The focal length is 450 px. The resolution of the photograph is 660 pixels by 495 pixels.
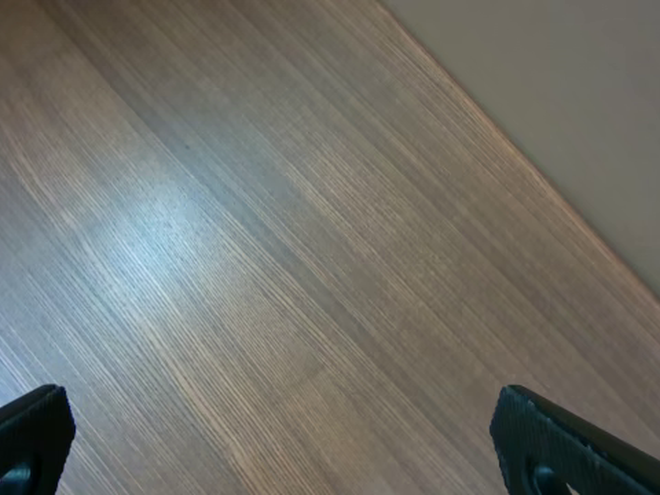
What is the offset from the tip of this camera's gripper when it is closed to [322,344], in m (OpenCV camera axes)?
(0.003, 0.045, 0.272)

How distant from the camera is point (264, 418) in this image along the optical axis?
1.119 ft

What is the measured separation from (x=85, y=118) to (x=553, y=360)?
0.462 m

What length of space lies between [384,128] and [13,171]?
334 millimetres

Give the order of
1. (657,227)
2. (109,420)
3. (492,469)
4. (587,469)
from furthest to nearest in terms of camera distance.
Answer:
(657,227) → (492,469) → (109,420) → (587,469)

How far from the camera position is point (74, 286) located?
33.8 centimetres

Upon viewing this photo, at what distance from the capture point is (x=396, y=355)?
37.7cm

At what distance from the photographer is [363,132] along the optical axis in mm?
430

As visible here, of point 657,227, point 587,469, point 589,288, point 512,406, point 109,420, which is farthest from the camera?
point 589,288

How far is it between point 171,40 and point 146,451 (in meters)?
0.365

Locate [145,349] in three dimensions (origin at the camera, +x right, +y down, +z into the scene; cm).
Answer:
(-14.5, 8.0, 33.6)

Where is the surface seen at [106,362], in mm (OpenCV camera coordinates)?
(-172, 89, 328)

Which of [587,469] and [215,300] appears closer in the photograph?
[587,469]

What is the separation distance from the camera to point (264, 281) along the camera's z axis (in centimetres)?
37.1

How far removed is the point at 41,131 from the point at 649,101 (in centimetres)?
48.3

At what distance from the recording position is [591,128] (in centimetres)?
39.2

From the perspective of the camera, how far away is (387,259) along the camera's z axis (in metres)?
0.398

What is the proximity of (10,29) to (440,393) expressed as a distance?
505mm

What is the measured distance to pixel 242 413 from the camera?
1.111 feet

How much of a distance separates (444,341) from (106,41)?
1.354ft

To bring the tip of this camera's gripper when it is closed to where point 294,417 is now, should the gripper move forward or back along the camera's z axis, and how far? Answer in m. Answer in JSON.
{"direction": "forward", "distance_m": 0.252}

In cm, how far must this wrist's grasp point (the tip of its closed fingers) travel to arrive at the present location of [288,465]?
27.5

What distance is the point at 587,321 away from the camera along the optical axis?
16.58 inches

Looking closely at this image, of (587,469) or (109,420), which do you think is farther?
(109,420)

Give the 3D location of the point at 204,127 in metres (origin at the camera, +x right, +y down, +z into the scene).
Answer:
(-0.115, -0.110, 0.398)

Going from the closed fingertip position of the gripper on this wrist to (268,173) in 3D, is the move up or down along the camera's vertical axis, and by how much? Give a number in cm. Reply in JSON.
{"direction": "up", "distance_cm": 10.0}

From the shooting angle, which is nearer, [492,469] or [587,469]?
[587,469]
